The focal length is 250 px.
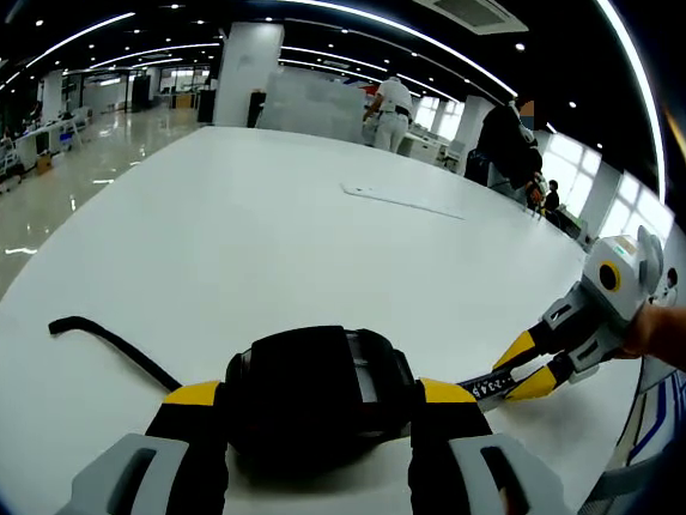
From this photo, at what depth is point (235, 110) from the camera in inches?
137.24

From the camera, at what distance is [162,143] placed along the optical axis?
2801 mm

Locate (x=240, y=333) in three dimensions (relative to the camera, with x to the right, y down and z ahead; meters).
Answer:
(-0.076, 0.056, 0.171)

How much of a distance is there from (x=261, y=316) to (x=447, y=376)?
16.3cm

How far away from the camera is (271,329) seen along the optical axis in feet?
0.599

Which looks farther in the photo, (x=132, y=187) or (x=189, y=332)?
(x=132, y=187)

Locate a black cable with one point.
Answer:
[133,355]

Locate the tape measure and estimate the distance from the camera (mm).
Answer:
[317,391], 73 mm

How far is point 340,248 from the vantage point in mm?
300

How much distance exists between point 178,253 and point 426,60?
598.8 centimetres

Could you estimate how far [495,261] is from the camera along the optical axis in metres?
0.403

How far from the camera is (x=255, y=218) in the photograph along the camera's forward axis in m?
0.307

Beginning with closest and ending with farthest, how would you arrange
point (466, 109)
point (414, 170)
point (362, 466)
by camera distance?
point (362, 466) → point (414, 170) → point (466, 109)

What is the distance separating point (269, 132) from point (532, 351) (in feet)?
3.155

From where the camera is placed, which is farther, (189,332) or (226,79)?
(226,79)

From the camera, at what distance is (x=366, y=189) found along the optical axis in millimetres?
505

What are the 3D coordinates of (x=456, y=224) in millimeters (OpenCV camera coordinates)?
(241, -71, 495)

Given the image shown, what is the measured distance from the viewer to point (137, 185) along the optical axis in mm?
312

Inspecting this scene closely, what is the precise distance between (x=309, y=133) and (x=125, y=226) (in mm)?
902
